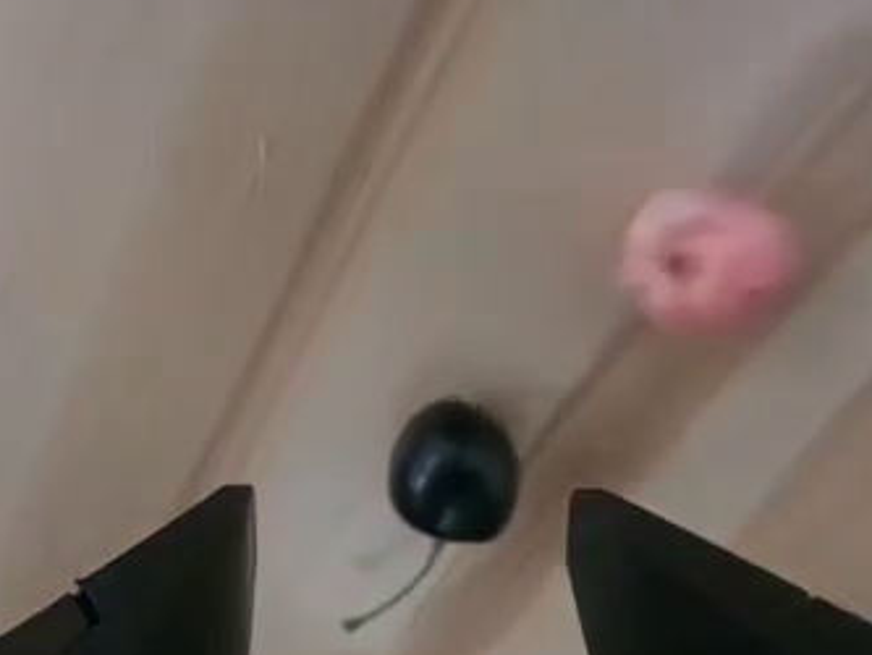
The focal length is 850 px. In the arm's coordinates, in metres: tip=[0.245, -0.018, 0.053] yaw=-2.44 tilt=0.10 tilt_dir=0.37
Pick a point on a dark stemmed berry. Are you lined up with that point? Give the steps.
Dark stemmed berry: pixel (454, 470)
Where the gripper would land: (419, 378)
Gap right in the image ≈ 0.006 m
Gap up in the image ≈ -0.010 m
Image right, in the arm's axes = (cos(yaw), sin(yaw)) = (cos(-2.44), sin(-2.44)) = (-0.764, -0.645)
Image up, in the arm's axes = (-sin(yaw), cos(yaw)) = (0.645, -0.764)
Move = gap right * image right + gap up * image up = 0.006 * (-0.764, -0.645) + (-0.010) * (0.645, -0.764) = (-0.011, 0.004) m
Goal = tip + move = (0.245, -0.018) + (-0.011, 0.004) = (0.234, -0.014) m
Length of the move = sqrt((-0.011)^2 + 0.004^2) = 0.012 m
Lined up (within 0.02 m)? 0.012 < 0.02, so yes
